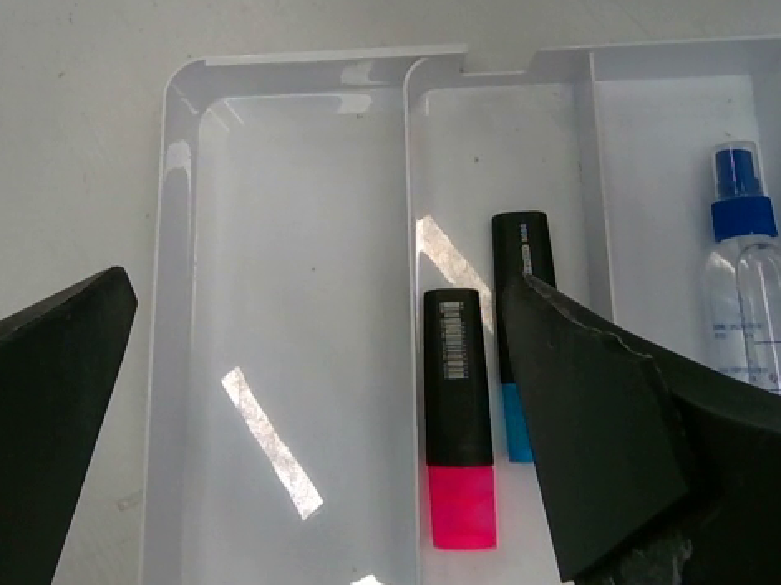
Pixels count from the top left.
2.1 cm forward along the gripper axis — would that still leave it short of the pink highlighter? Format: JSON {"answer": false}
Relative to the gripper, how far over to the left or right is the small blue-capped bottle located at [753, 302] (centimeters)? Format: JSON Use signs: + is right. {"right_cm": 16.8}
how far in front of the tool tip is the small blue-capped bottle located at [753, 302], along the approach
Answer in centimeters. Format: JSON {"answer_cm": 5.4}
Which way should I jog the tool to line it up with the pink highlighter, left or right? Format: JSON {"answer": "right"}
